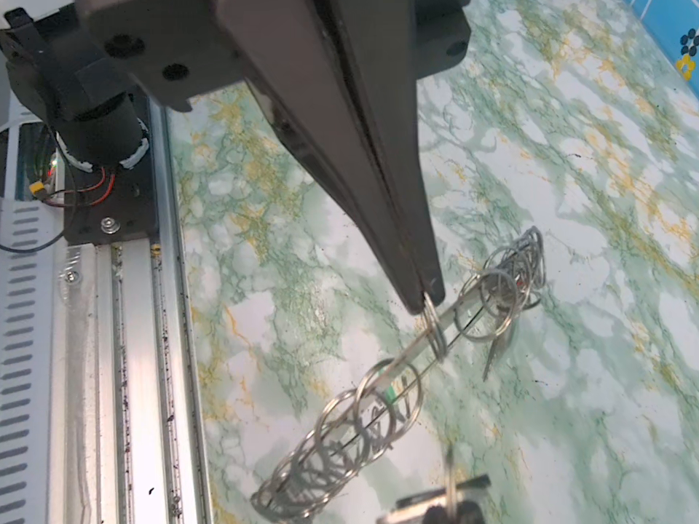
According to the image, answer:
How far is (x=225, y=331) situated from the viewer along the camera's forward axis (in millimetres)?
441

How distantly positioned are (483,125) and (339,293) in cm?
27.7

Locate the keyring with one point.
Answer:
(372, 411)

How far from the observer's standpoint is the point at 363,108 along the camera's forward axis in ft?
0.369

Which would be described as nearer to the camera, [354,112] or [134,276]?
[354,112]

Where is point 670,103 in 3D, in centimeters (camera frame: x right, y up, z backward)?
(45.7, 21.2, -61.9)

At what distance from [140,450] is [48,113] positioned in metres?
0.257

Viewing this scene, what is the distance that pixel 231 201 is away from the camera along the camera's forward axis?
506mm

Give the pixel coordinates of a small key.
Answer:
[492,351]

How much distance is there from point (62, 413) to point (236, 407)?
0.389 ft

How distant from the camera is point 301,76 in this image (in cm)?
11.0

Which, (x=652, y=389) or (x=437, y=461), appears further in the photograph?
(x=652, y=389)

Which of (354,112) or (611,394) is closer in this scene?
(354,112)

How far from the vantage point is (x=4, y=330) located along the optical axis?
0.436 metres

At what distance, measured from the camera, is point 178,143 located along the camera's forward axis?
1.761 feet

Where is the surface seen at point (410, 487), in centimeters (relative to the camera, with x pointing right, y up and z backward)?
(5.1, -16.5, -38.3)

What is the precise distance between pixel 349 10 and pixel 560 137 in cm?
54.2

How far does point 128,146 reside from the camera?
49.1 cm

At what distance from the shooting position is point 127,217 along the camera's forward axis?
1.579 ft
